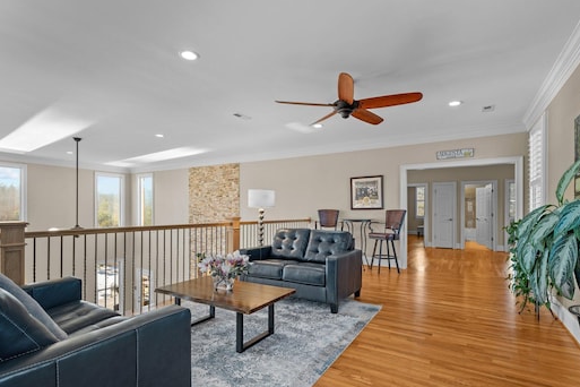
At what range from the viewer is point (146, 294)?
9989mm

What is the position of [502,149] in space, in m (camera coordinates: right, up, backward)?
(3.63, 0.73, -5.33)

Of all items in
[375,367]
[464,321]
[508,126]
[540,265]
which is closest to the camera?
[540,265]

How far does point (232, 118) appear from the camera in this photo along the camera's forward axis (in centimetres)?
503

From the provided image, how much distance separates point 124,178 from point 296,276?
8434mm

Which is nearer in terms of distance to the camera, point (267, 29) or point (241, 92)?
point (267, 29)

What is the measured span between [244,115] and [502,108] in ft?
12.2

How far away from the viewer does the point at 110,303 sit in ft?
30.6

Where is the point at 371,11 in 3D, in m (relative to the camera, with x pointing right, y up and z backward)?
(0.60, 1.32, -2.38)

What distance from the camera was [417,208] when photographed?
11.0 metres

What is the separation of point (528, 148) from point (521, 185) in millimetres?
597

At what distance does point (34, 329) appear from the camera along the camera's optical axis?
1.17 metres

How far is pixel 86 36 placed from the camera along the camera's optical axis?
2.73 meters

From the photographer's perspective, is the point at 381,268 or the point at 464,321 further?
the point at 381,268

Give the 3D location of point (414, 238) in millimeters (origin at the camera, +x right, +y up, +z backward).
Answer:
(4398, -1600, -10920)

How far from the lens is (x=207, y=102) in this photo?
4.31m

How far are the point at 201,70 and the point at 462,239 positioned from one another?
27.2 ft

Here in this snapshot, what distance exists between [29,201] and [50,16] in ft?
23.5

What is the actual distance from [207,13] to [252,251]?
2918mm

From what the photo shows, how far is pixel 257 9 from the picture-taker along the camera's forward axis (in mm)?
2377

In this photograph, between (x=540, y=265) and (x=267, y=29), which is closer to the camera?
(x=540, y=265)

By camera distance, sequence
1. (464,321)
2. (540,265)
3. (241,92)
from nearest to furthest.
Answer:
(540,265) → (464,321) → (241,92)

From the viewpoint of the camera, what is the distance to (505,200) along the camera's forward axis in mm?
8097
